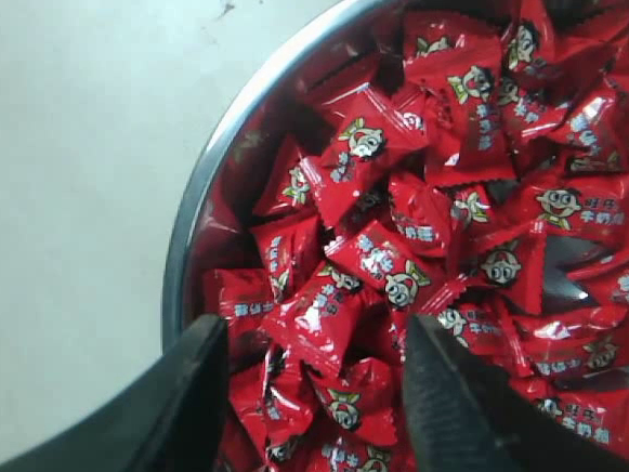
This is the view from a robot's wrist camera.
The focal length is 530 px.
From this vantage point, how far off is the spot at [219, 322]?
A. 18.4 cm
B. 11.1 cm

B.

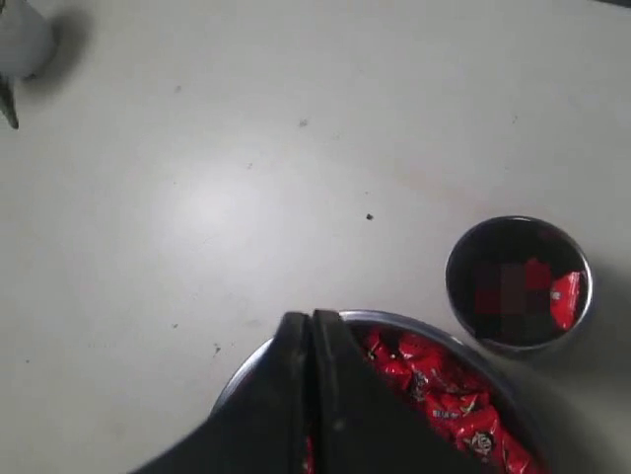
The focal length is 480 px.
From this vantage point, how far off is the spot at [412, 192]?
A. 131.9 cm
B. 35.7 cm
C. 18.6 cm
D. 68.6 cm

B.

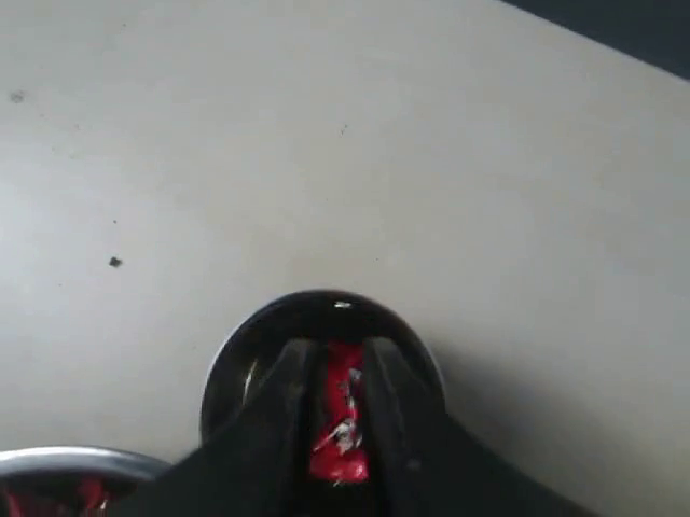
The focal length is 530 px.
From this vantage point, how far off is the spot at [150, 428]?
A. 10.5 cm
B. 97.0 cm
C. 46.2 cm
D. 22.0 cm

D.

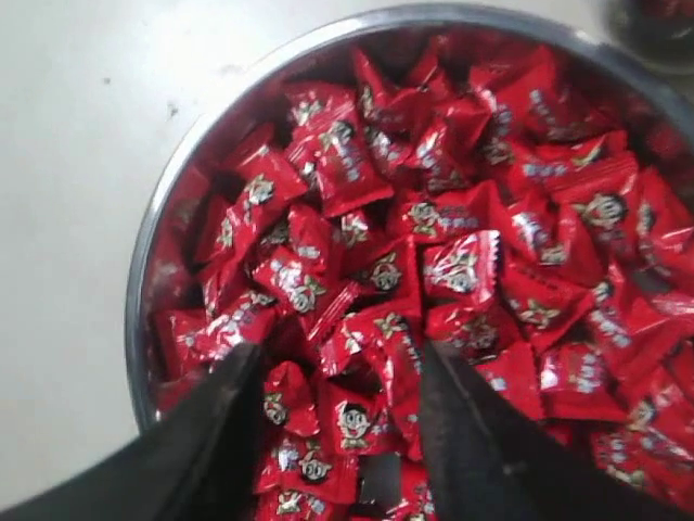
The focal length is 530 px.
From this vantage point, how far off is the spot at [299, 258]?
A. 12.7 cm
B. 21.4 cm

B.

